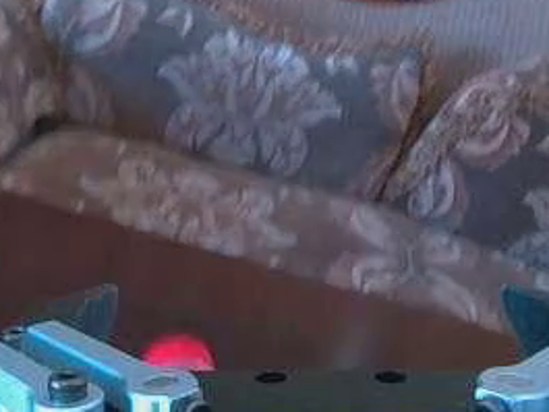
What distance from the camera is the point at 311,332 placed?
473 mm

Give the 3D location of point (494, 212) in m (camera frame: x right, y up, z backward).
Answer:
(0.374, -0.009, -1.402)

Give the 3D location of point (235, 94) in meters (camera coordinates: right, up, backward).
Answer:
(-0.068, 0.195, -1.401)

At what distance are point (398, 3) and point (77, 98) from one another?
64.9cm

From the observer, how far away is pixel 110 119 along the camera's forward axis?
4.628ft

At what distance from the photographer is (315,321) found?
48.1 cm

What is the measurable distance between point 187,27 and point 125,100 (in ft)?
0.539

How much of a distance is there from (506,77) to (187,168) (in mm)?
574

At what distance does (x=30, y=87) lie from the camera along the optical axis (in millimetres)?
1342

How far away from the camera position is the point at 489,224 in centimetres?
140.9

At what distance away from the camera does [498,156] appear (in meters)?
1.384

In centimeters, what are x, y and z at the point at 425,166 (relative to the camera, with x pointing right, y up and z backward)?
(26.3, 7.0, -142.7)

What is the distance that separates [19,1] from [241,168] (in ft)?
1.592

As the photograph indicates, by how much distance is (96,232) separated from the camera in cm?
49.7

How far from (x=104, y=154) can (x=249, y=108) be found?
25.9 cm

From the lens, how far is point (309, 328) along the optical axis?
0.476 meters

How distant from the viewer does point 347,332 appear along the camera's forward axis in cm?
48.1

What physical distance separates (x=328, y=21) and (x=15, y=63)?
22.52 inches
